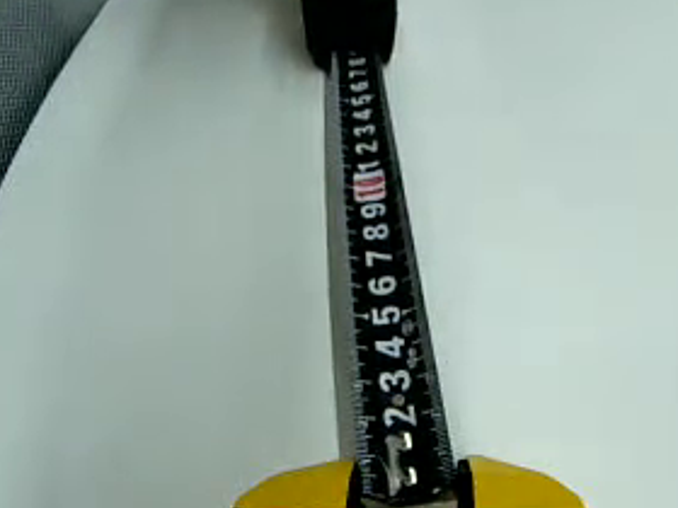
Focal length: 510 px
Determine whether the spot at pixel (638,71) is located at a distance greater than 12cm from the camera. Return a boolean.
true

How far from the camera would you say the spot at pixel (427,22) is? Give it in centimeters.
25.4cm

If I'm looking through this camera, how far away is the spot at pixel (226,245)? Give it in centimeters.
18.1cm

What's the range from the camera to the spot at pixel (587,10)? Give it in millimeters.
253mm

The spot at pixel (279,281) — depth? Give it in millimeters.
170mm

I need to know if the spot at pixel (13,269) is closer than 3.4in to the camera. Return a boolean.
false

